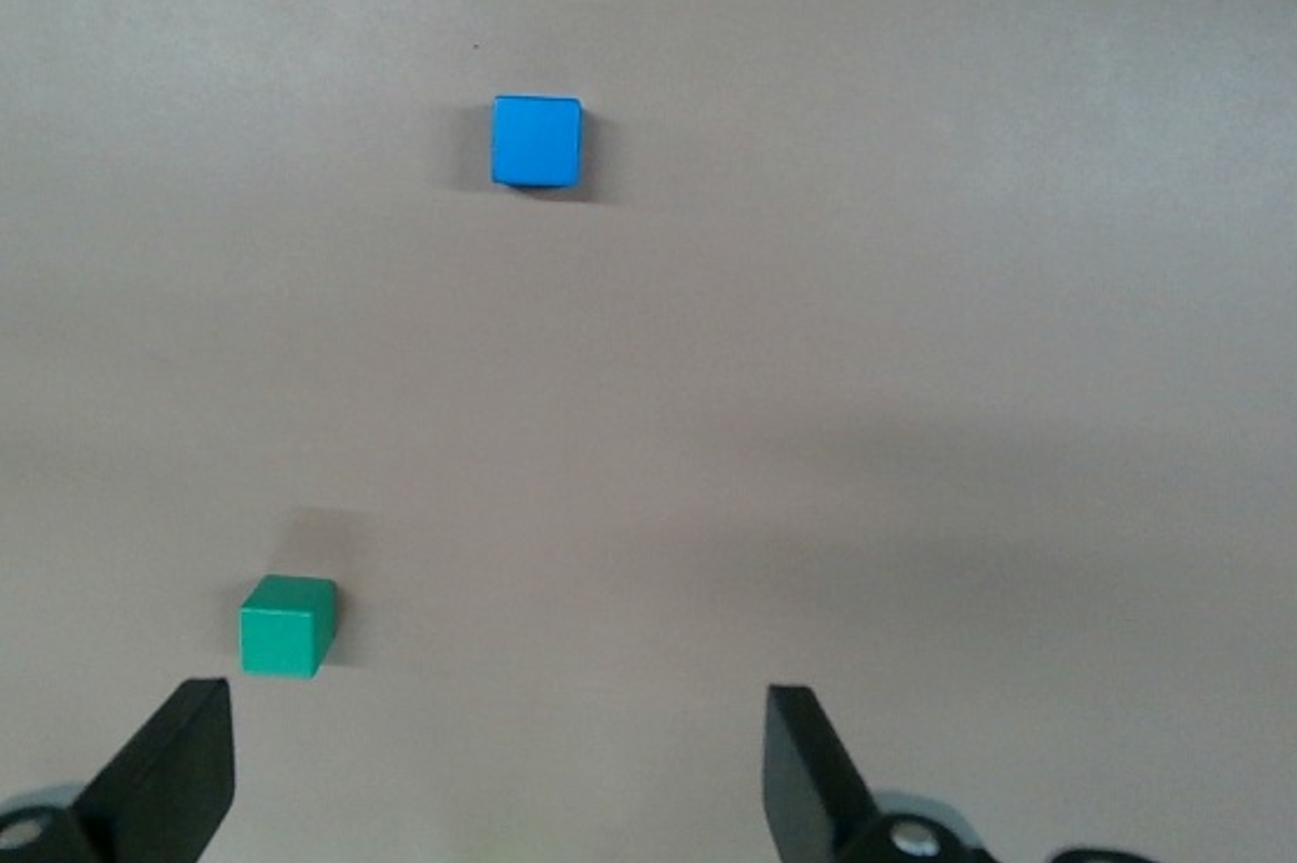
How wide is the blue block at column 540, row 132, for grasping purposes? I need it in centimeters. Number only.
5.0
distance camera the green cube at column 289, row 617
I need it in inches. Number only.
23.2
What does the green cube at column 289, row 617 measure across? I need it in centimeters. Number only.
6.1
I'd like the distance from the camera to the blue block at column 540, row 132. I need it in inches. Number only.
20.5
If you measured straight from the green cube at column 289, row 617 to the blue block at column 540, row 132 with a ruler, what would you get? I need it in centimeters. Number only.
34.8
